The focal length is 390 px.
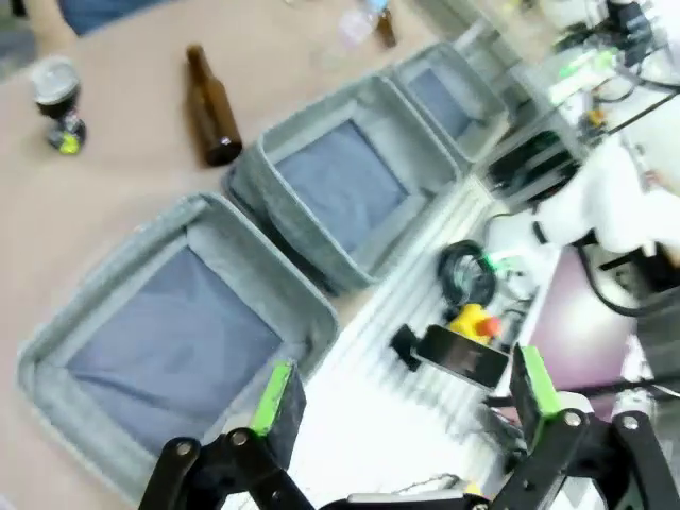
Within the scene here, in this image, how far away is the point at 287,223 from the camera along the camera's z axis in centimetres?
44.0

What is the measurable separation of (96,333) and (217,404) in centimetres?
15.6

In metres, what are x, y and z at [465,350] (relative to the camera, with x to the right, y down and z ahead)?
(0.217, 0.154, 0.629)

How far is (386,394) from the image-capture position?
666mm

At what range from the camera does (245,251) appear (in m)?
0.441

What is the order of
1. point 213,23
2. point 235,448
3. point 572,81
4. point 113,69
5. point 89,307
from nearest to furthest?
point 235,448
point 89,307
point 113,69
point 213,23
point 572,81

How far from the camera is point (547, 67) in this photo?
1.700 metres

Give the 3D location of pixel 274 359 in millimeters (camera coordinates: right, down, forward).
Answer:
(-78, 116, 439)

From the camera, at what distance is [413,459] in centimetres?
64.7

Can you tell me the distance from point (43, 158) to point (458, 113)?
78.0 cm

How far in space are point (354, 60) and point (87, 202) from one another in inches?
21.43

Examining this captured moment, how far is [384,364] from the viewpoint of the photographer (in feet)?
2.239

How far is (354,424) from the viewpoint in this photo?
0.616 meters

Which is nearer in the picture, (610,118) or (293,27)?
(293,27)

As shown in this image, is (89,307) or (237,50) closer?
(89,307)

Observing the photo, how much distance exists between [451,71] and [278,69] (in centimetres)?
41.3

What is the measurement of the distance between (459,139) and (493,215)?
296mm

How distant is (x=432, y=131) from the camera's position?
60.4 centimetres

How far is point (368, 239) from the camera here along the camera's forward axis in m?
0.555

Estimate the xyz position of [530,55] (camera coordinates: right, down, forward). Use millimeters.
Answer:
(869, -940, 1431)

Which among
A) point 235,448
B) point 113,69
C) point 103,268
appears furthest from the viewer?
point 113,69

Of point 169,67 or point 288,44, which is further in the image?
point 288,44

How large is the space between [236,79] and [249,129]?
0.320 feet
